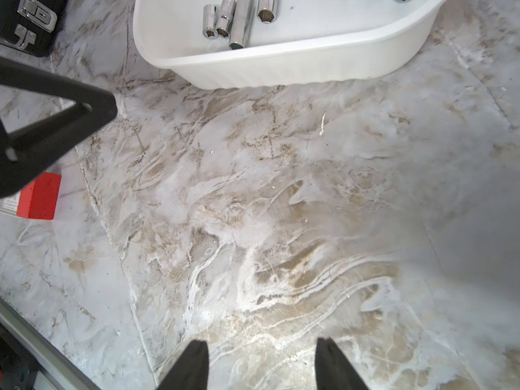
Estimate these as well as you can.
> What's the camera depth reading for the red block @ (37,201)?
I'd estimate 33.8 centimetres.
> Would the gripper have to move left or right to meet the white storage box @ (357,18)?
Pretty sure it's right.
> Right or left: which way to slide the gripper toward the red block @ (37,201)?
Left, no doubt.
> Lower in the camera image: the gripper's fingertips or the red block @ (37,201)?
The gripper's fingertips are lower in the camera image.
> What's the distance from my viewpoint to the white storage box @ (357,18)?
The white storage box @ (357,18) sits about 21.5 centimetres away.
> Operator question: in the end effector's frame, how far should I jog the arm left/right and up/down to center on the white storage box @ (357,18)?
Aligning the claw with the white storage box @ (357,18) in gripper coordinates takes 7.6 centimetres right and 12.0 centimetres up.
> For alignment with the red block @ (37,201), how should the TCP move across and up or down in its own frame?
In the gripper's own frame, pointing the fingers straight at the red block @ (37,201) calls for a shift of 29.6 centimetres left and 6.0 centimetres down.
